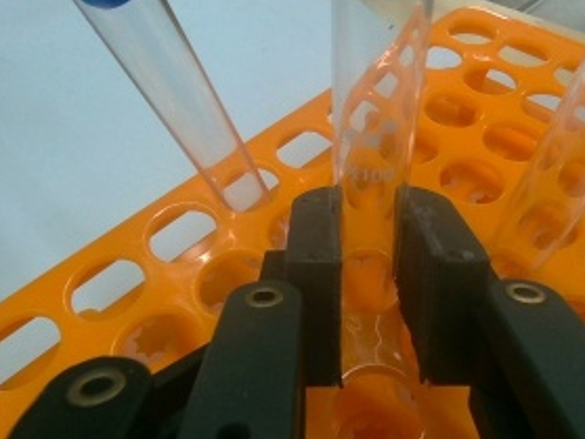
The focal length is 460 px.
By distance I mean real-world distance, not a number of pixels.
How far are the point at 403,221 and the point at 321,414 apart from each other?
0.127ft

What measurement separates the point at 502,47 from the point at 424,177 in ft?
0.263

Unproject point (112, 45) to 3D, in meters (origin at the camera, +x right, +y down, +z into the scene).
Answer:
(-0.034, -0.033, 0.090)

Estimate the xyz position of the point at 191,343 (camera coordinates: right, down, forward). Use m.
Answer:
(-0.022, 0.027, 0.102)

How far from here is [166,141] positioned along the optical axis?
0.745 feet

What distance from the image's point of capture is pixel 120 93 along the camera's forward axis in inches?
10.09

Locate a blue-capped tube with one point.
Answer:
(164, 89)

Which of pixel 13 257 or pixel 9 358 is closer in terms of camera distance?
pixel 9 358

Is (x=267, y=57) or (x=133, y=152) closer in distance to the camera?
(x=133, y=152)

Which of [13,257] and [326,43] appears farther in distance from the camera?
[326,43]

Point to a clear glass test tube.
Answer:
(374, 139)

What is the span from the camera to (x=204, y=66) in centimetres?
26.7

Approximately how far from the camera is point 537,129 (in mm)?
136

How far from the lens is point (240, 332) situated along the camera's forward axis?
65mm

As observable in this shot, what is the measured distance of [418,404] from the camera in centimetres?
8.2

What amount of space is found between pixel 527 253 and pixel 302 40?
8.40 inches

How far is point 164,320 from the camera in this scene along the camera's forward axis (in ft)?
0.357

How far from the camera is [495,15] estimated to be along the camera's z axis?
18.0 centimetres

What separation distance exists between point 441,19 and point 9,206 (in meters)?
0.199
